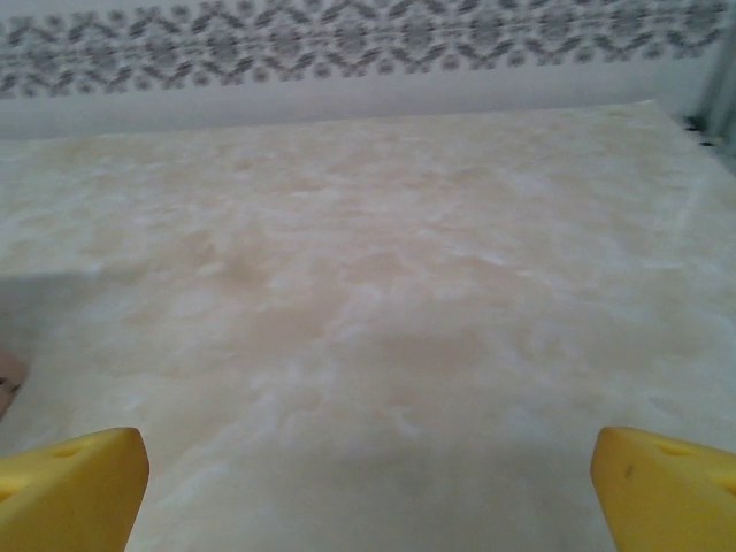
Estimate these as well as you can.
Prompt: does the spot at pixel column 559, row 99 exceed 700 millimetres in distance from the camera
Options: Yes | No
Response: No

Prompt: How far away from the viewer does the spot at pixel column 401, row 33 sit?
Options: 400 millimetres | 790 millimetres | 562 millimetres
Response: 400 millimetres

Prompt: From where this photo was taken, how far away is the spot at pixel column 576, row 182?
Options: 513 millimetres | 328 millimetres
Response: 328 millimetres

Prompt: Say the depth of the spot at pixel column 234, row 166.
Options: 573 millimetres | 385 millimetres
Response: 385 millimetres

